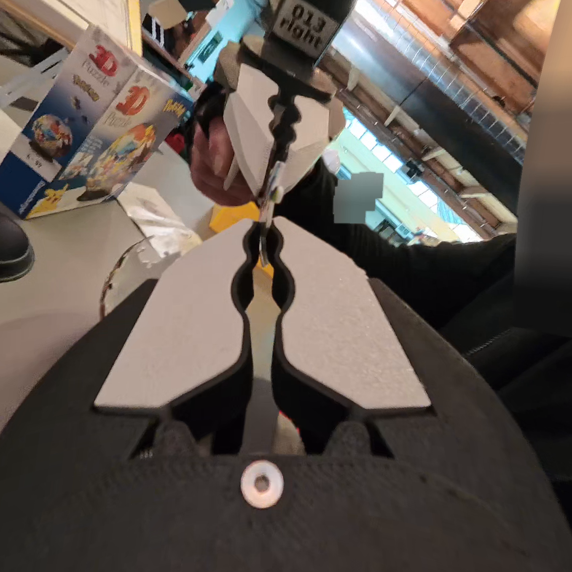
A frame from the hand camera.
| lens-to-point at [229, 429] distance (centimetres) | 34.1 |
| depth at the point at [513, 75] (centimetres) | 353.0 |
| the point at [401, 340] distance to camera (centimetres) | 8.0 |
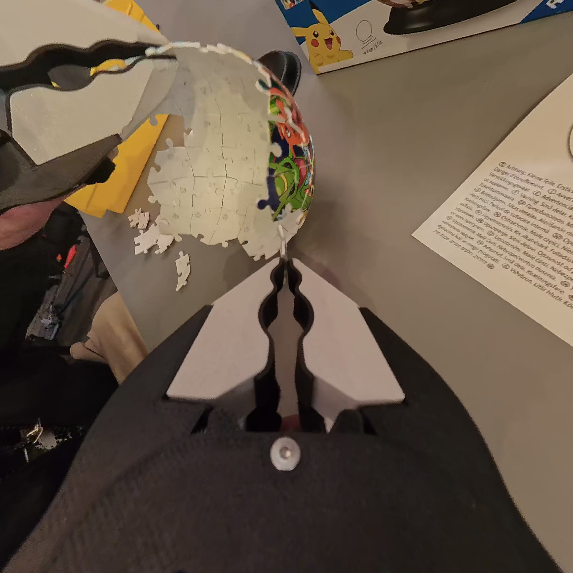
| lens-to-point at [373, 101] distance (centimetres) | 18.6 |
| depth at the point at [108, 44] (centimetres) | 11.8 |
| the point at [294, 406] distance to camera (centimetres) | 17.4 |
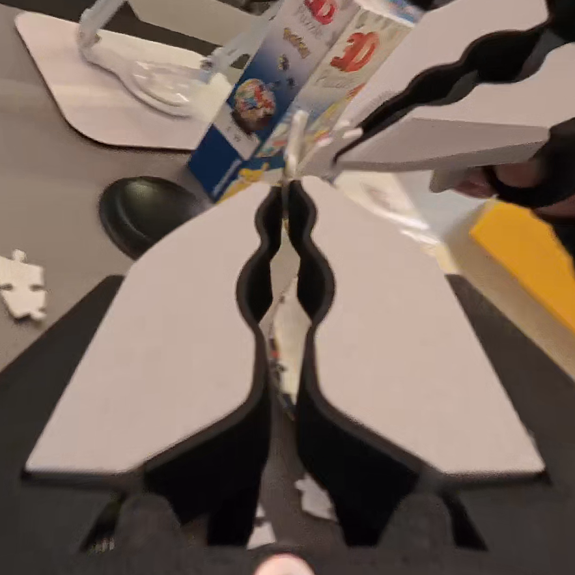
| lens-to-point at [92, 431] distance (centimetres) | 7.0 |
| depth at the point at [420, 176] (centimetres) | 76.8 |
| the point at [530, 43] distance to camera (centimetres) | 17.2 |
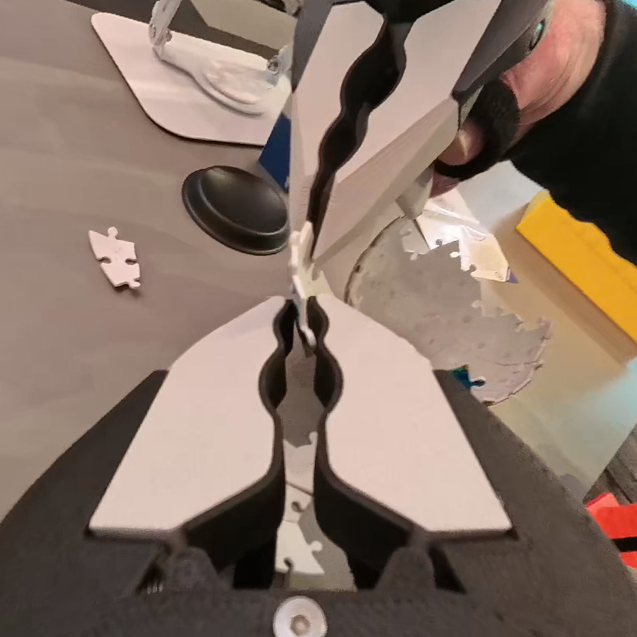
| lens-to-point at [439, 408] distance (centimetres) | 8.5 |
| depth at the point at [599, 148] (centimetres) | 23.3 |
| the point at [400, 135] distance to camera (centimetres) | 13.4 |
